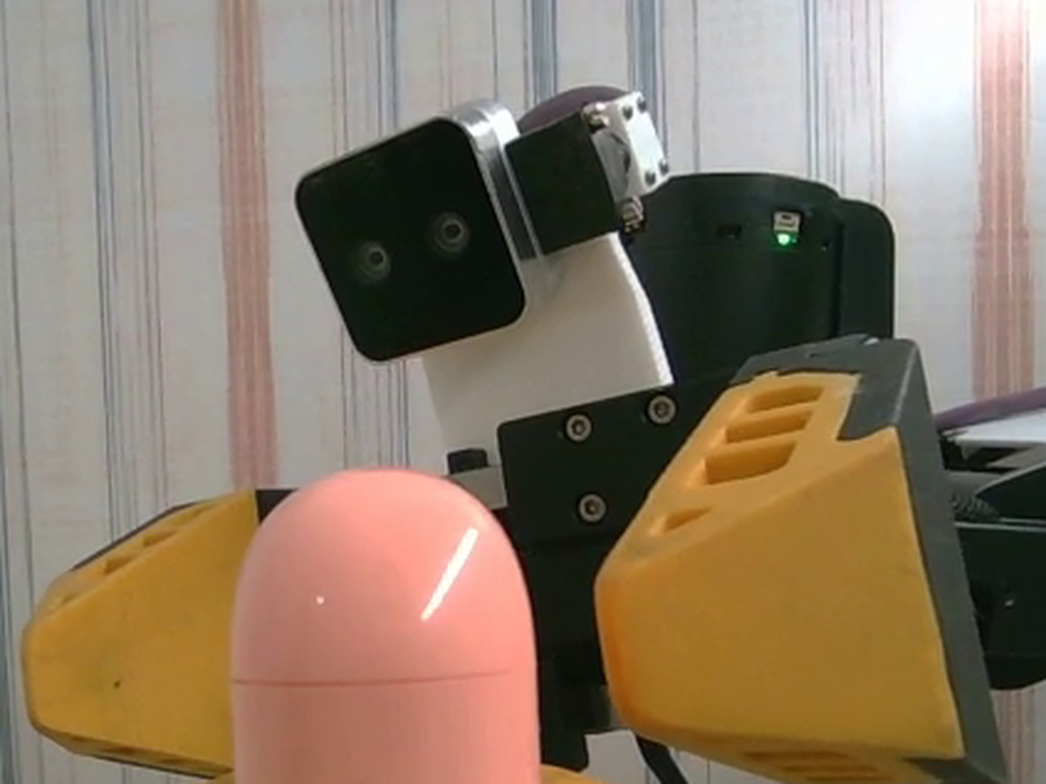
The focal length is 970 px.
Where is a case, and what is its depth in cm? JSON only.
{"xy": [389, 767], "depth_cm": 6.0}
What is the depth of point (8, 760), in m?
0.812
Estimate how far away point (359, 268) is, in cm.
19.0
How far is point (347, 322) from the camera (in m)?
0.196
